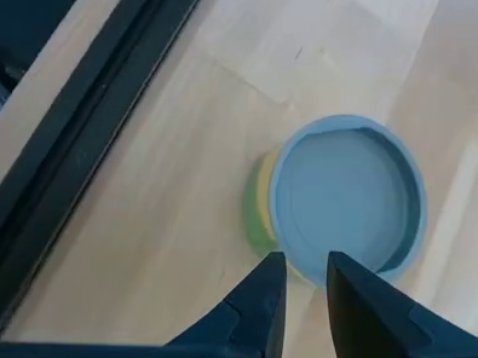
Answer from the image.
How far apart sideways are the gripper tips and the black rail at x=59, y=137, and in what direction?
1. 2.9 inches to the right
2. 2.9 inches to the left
2
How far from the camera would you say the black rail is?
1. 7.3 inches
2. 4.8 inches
2
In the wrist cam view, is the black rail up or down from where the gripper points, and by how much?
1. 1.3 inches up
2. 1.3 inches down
1
